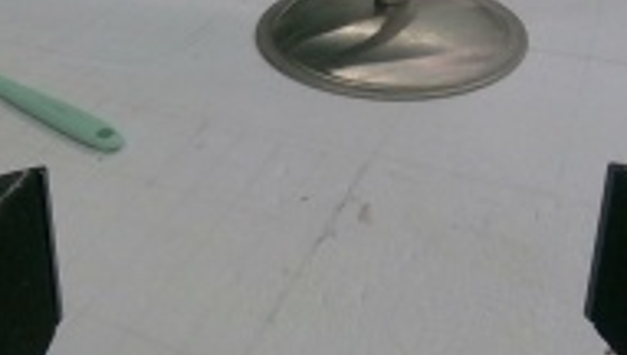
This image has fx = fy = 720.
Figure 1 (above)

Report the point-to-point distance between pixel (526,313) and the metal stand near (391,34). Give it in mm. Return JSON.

{"value_mm": 190}

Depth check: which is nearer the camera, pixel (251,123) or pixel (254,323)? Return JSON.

{"value": "pixel (254,323)"}

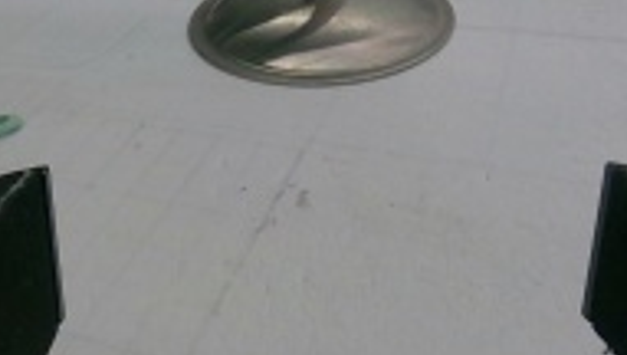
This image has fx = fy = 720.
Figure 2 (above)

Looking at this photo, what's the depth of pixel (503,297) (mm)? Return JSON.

{"value_mm": 241}

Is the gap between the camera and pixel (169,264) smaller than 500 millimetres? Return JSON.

{"value": true}

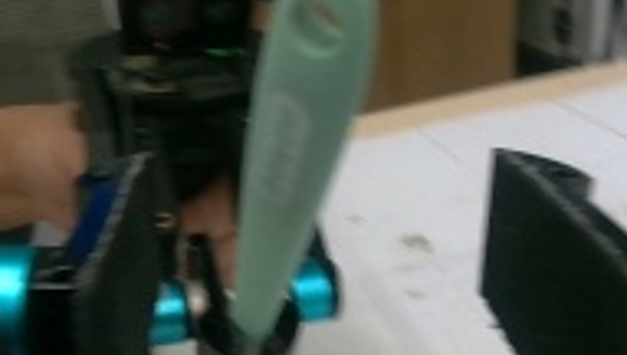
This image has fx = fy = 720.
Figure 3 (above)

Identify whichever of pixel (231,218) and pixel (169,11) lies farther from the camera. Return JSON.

{"value": "pixel (231,218)"}

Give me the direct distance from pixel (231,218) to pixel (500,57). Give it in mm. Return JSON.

{"value_mm": 1997}

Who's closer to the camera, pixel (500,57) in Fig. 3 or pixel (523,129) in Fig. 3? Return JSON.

{"value": "pixel (523,129) in Fig. 3"}

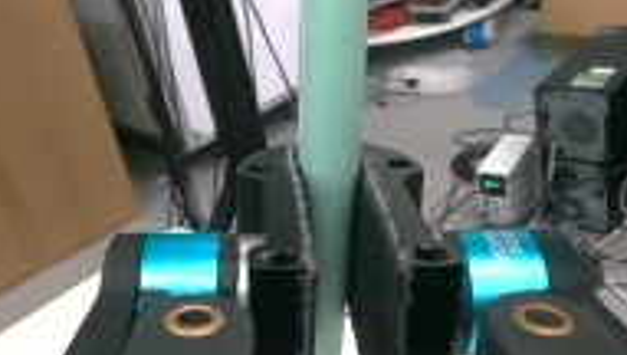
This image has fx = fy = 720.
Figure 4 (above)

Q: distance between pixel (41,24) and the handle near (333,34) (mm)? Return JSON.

{"value_mm": 1978}

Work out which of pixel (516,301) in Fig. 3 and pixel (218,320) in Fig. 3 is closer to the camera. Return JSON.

{"value": "pixel (516,301) in Fig. 3"}

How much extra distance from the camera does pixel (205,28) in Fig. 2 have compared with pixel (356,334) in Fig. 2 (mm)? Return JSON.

{"value_mm": 167}

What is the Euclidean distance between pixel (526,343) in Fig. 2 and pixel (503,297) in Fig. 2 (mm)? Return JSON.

{"value_mm": 19}

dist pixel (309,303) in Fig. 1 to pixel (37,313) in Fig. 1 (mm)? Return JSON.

{"value_mm": 160}

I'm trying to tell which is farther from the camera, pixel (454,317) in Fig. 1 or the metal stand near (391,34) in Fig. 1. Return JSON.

{"value": "metal stand near (391,34) in Fig. 1"}

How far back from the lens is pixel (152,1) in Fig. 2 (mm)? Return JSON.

{"value_mm": 438}

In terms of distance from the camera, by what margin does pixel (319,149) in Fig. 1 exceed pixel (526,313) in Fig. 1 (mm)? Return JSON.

{"value_mm": 73}

